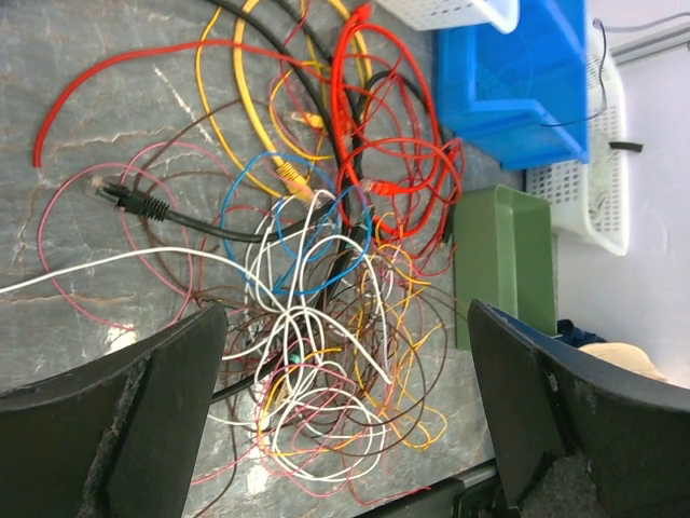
the green tray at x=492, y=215 z-depth	0.484 metres
the green tray side-to-side offset from the gripper axis	0.164 metres to the right
